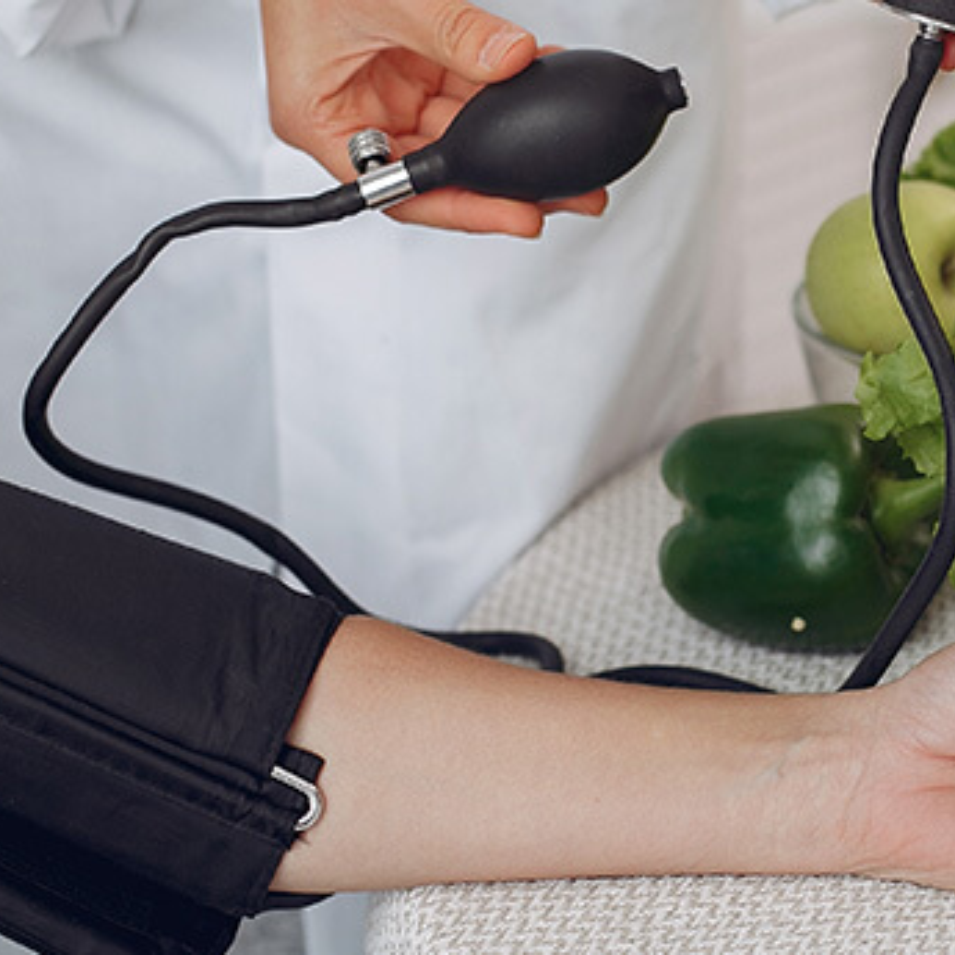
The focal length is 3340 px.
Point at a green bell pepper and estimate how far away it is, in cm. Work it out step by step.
Position in the image: (793, 527)
Opposite edges: (671, 494), (923, 546)
Apparent span = sqrt((923 - 671)^2 + (546 - 494)^2) = 257 px
Real span ≈ 8.4 cm
Depth = focal length * real span / apparent span = 3340 * 8.4 / 257 = 109.2 cm
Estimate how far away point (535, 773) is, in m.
0.964
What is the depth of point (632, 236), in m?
1.226
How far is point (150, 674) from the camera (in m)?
0.951
